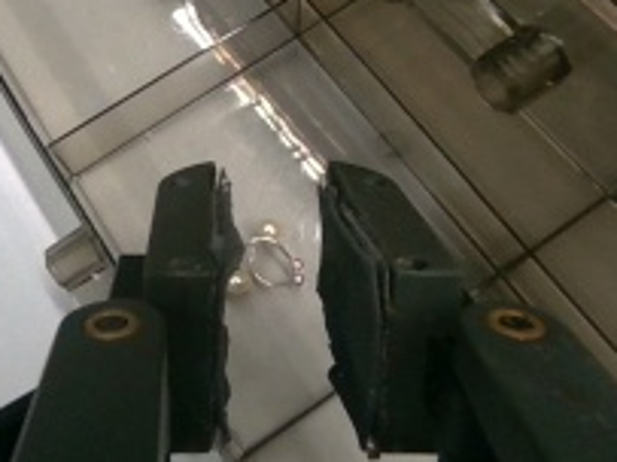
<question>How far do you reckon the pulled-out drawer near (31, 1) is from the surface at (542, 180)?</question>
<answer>about 132 millimetres</answer>
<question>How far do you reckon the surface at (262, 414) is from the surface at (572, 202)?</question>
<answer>about 81 millimetres</answer>
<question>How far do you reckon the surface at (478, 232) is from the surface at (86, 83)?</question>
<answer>about 97 millimetres</answer>
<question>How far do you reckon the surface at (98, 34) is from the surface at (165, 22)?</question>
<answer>about 17 millimetres</answer>
